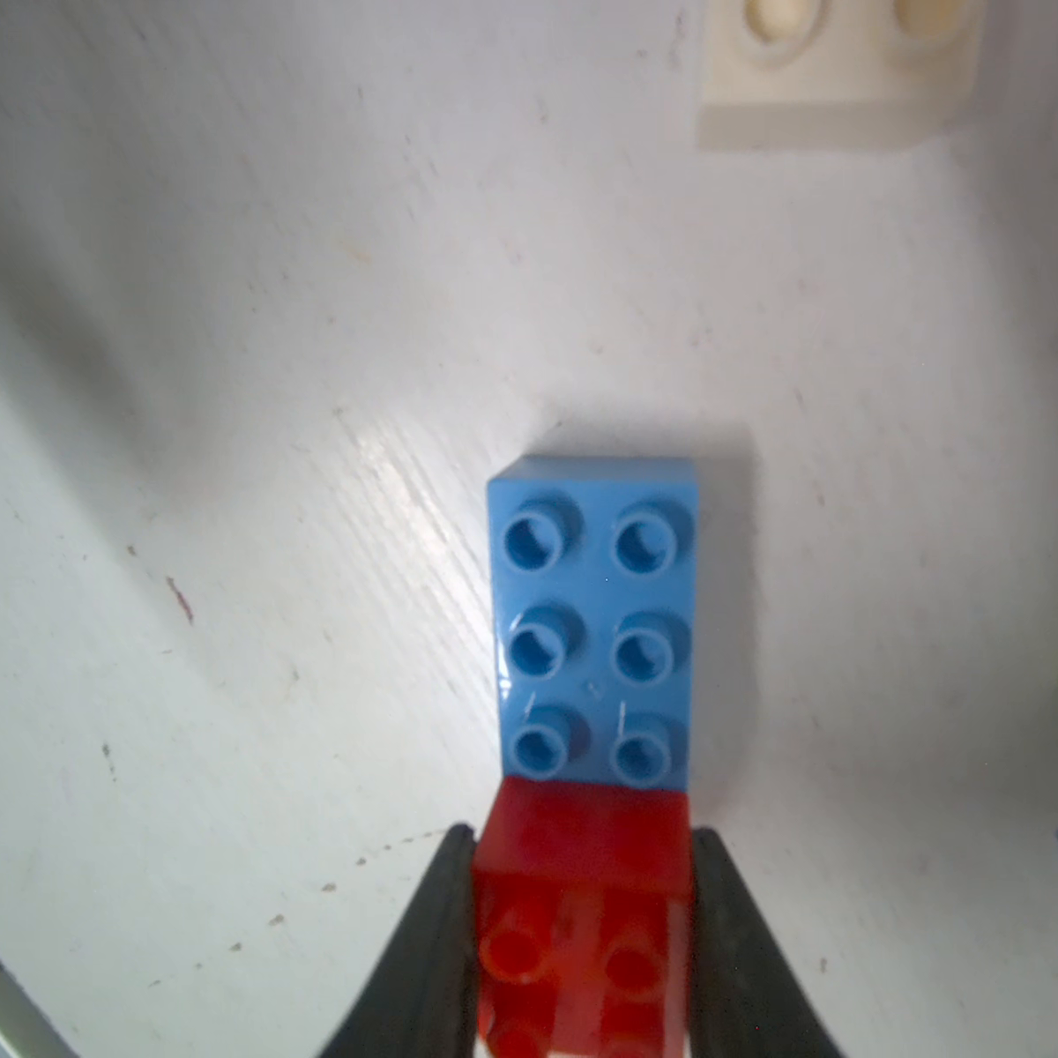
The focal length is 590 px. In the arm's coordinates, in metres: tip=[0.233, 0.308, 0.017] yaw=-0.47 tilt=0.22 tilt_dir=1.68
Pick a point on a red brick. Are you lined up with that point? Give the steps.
Red brick: at (581, 879)
Going straight down, the gripper lands at: (575, 865)
Error right in the picture ≈ 0.003 m
Error up in the picture ≈ 0.013 m (measured in the arm's xy plane; from this camera angle, the point appears below the landing spot)
Picture right, in the arm's axes = (cos(yaw), sin(yaw)) = (cos(-0.47), sin(-0.47)) = (0.892, -0.453)
Picture up, in the arm's axes = (-sin(yaw), cos(yaw)) = (0.453, 0.892)
Move = error right · picture right + error up · picture up = 0.003 · (0.892, -0.453) + 0.013 · (0.453, 0.892) = (0.009, 0.010) m
New position = tip + move = (0.233, 0.308) + (0.009, 0.010) = (0.242, 0.318) m
Distance to move = √(0.009² + 0.010²) = 0.013 m
Lined up (within 0.02 m)? 0.013 < 0.02, so yes
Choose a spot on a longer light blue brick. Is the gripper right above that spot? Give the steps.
Longer light blue brick: at (597, 622)
Going straight down, the gripper lands at: (575, 865)
Error right in the picture ≈ 0.003 m
Error up in the picture ≈ 0.040 m
Picture right, in the arm's axes = (cos(yaw), sin(yaw)) = (cos(-0.47), sin(-0.47)) = (0.892, -0.453)
Picture up, in the arm's axes = (-sin(yaw), cos(yaw)) = (0.453, 0.892)
Move = error right · picture right + error up · picture up = 0.003 · (0.892, -0.453) + 0.040 · (0.453, 0.892) = (0.021, 0.034) m
New position = tip + move = (0.233, 0.308) + (0.021, 0.034) = (0.254, 0.342) m
Distance to move = √(0.021² + 0.034²) = 0.040 m
Lined up (within 0.02 m)? 0.040 ≥ 0.02, so no
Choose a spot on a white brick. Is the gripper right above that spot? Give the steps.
White brick: at (834, 82)
Going straight down, the gripper lands at: (575, 865)
Error right in the picture ≈ 0.030 m
Error up in the picture ≈ 0.104 m
Picture right, in the arm's axes = (cos(yaw), sin(yaw)) = (cos(-0.47), sin(-0.47)) = (0.892, -0.453)
Picture up, in the arm's axes = (-sin(yaw), cos(yaw)) = (0.453, 0.892)
Move = error right · picture right + error up · picture up = 0.030 · (0.892, -0.453) + 0.104 · (0.453, 0.892) = (0.074, 0.079) m
New position = tip + move = (0.233, 0.308) + (0.074, 0.079) = (0.307, 0.387) m
Distance to move = √(0.074² + 0.079²) = 0.108 m
Lined up (within 0.02 m)? 0.108 ≥ 0.02, so no
